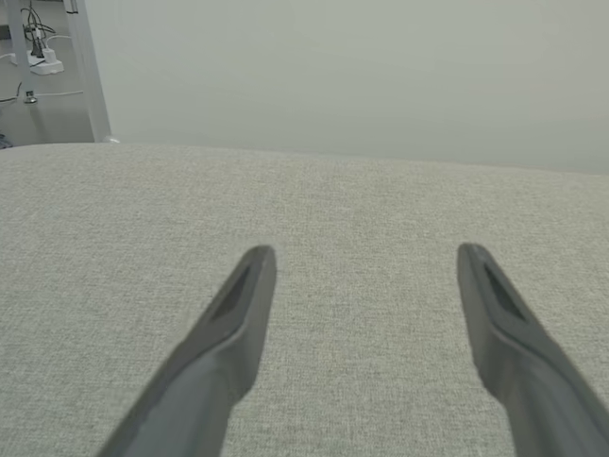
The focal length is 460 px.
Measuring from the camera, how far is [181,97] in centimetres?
69.6

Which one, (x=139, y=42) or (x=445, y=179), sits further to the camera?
(x=139, y=42)

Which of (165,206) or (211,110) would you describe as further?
(211,110)

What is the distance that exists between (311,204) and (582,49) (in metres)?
0.486

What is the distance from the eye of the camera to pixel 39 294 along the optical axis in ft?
0.922

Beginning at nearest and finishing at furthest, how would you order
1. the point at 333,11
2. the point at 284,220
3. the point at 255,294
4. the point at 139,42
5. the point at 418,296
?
the point at 255,294
the point at 418,296
the point at 284,220
the point at 333,11
the point at 139,42

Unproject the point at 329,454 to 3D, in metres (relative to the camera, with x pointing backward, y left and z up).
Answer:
(-0.201, -0.011, -0.099)

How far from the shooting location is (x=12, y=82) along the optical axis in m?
1.700

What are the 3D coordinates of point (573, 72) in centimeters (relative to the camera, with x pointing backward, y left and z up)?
(-60.3, -37.4, 21.9)

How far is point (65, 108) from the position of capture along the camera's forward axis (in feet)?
4.988

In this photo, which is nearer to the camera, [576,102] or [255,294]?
[255,294]

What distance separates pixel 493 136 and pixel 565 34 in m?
0.164

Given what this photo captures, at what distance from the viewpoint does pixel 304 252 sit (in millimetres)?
311

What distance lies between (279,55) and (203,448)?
24.91 inches

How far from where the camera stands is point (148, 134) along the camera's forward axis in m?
0.740

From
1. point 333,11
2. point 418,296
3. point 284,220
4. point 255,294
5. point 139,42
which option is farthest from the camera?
point 139,42

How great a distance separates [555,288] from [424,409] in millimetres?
133

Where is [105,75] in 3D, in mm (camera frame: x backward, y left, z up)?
(-690, 287, 224)

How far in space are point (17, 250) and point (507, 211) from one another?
1.178 ft

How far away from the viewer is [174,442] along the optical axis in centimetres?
6.6

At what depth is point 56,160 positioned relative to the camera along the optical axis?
0.439 meters

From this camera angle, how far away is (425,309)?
0.268 meters

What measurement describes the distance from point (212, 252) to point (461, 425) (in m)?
0.184
